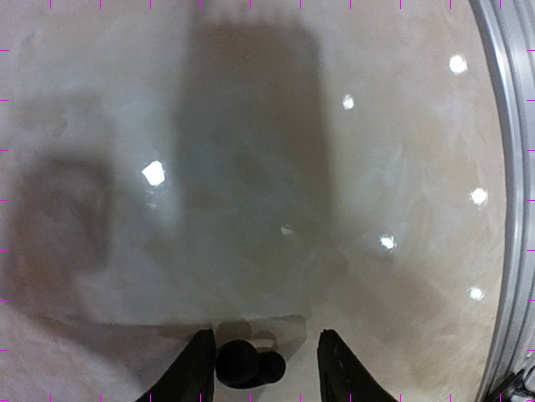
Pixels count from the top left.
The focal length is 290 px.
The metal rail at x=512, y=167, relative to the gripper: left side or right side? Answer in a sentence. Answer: With the gripper as reference, the metal rail at x=512, y=167 sits to the right.
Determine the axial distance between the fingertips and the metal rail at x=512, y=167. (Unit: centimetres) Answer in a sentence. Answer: Measured along the approach axis, the fingertips are short of the metal rail at x=512, y=167 by 4.6 cm.
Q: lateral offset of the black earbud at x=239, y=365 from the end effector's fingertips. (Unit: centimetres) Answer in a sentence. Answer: The sideways correction needed to align the end effector with the black earbud at x=239, y=365 is 1.0 cm to the left.
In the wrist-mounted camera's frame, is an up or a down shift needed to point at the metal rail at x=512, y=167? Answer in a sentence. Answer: In image space, the end effector points at the metal rail at x=512, y=167 after moving up.
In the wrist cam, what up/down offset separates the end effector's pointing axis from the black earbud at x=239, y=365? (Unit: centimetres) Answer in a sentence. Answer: The TCP, moving up or down in the tool frame to center on the black earbud at x=239, y=365, needs to go 0.7 cm down.
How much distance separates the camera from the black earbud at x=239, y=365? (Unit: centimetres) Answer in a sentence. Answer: The black earbud at x=239, y=365 lies at roughly 9.2 cm from the camera.
